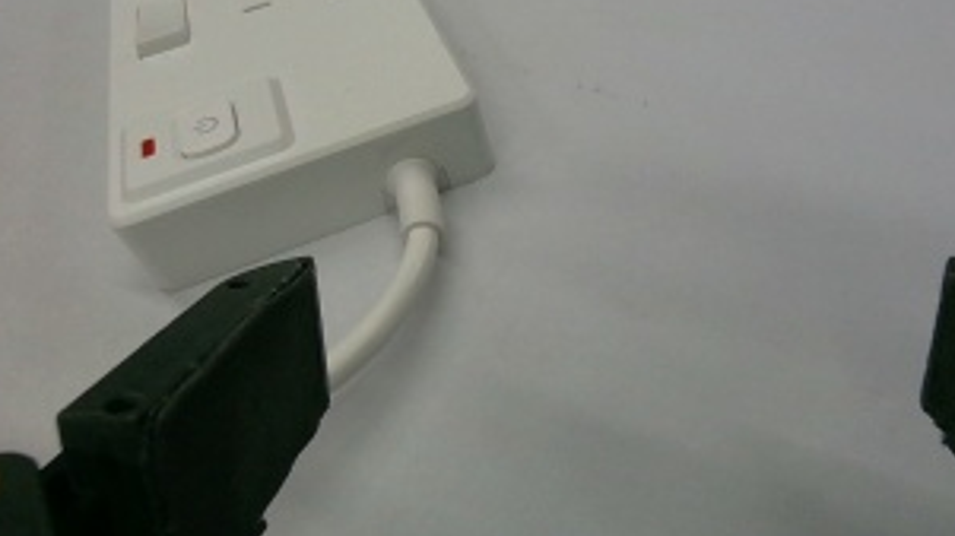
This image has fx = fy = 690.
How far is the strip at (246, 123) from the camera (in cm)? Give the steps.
Real size ≈ 9.2 cm
Endpoints: (109, 123), (480, 123)
Size in the image = 480 − 109 = 371 px
Depth = focal length × real size / size in the image = 690 × 9.2 / 371 = 17.1 cm
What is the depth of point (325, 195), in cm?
16.4
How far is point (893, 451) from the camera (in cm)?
12.6
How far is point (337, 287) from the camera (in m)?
0.162
